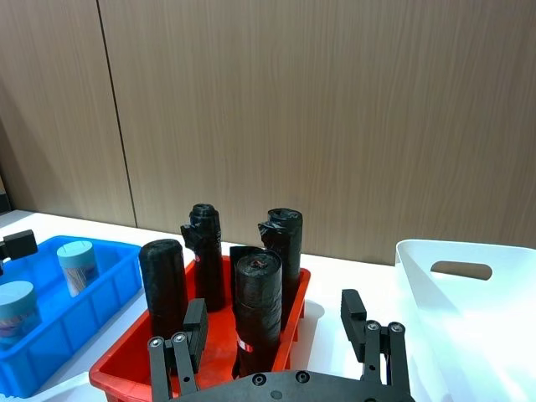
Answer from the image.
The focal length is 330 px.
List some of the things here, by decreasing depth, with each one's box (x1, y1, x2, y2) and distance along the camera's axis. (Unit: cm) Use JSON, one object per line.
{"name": "black plastic bag roll", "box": [181, 204, 225, 312], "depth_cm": 44.3}
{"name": "white plastic bin", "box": [396, 240, 536, 402], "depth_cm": 44.0}
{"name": "black plastic bag roll", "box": [259, 209, 302, 329], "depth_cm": 41.0}
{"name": "blue plastic bin", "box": [0, 236, 142, 398], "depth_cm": 40.4}
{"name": "red plastic bin", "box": [90, 256, 311, 402], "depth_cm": 34.4}
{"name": "black plastic bag roll", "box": [139, 240, 188, 339], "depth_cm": 33.6}
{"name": "black plastic bag roll", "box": [233, 250, 281, 377], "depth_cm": 29.8}

